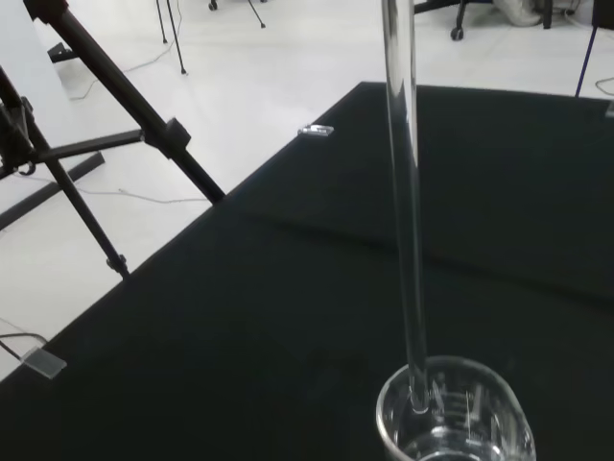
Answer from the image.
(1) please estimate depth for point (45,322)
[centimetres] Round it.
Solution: 168 centimetres
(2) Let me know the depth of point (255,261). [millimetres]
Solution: 562 millimetres
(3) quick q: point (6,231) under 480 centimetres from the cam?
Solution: Yep
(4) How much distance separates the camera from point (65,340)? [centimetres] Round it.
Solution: 52 centimetres
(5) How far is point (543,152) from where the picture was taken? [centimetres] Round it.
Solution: 62 centimetres
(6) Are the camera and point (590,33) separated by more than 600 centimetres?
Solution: Nope
